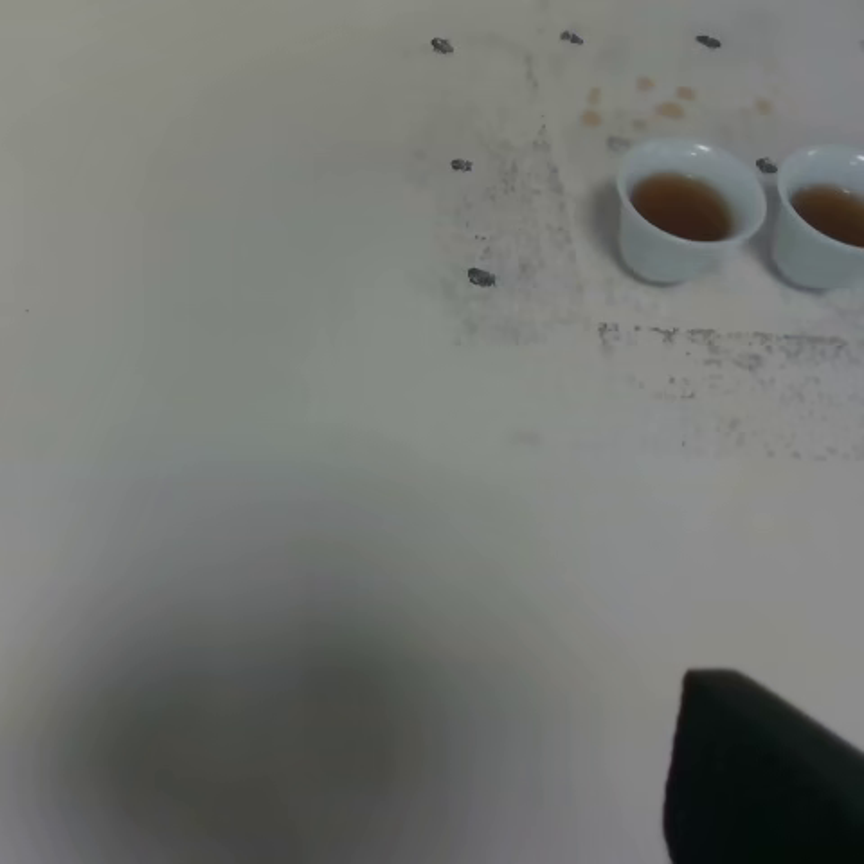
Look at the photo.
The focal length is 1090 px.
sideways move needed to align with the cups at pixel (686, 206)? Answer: 16.8 centimetres right
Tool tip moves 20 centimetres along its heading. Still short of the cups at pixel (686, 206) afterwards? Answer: yes
